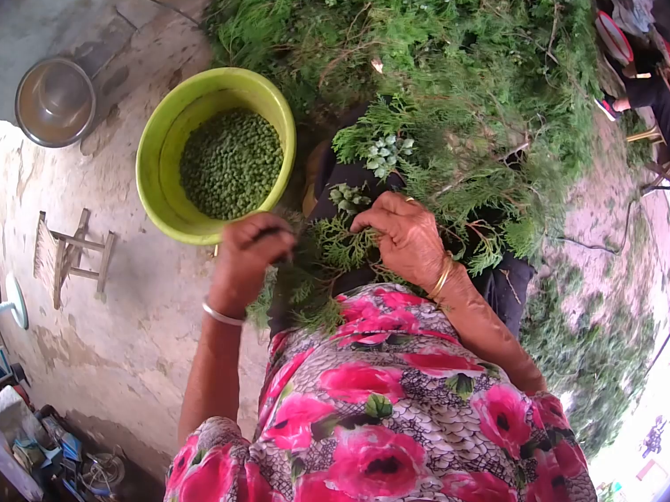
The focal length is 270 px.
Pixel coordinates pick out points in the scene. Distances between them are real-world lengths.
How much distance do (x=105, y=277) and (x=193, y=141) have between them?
67.0 cm

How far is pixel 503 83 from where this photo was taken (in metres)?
0.639

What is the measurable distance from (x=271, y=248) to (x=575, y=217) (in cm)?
112.1

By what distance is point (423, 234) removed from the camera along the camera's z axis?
0.283 m

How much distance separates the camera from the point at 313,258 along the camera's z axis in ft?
1.116

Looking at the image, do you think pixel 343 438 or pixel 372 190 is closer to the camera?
pixel 343 438

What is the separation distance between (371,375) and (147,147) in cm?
77.3

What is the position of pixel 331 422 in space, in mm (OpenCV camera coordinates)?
(-2, 121, 164)

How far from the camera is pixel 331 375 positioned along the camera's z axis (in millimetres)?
206

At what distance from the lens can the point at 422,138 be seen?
1.087 ft

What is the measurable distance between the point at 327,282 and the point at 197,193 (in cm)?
60.4

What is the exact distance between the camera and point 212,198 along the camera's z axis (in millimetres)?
730

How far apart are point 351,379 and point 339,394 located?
0.017 m

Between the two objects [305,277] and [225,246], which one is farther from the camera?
[305,277]

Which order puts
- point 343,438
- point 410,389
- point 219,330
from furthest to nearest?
1. point 219,330
2. point 410,389
3. point 343,438

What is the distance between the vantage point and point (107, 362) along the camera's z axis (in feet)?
2.803

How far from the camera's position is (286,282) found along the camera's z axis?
31.3 cm

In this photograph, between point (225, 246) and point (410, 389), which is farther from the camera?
point (225, 246)

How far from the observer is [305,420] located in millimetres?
170

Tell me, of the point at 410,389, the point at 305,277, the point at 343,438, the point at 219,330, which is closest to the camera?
the point at 343,438

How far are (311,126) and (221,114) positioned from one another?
0.282 meters

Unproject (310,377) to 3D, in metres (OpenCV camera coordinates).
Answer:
(-0.021, 0.108, 0.215)

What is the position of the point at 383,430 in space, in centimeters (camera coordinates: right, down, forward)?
(3.4, 12.6, 15.9)
